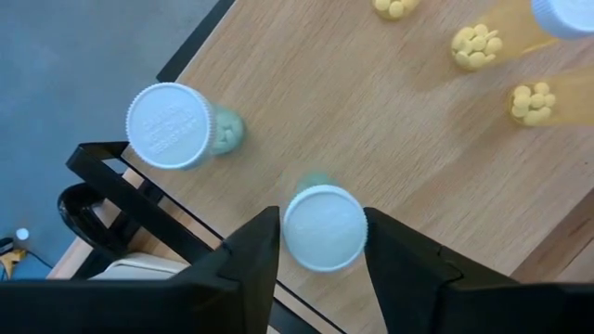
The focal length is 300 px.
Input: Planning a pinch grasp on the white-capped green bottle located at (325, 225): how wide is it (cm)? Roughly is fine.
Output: About 3 centimeters across.
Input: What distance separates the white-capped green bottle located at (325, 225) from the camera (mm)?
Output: Maybe 91 millimeters.
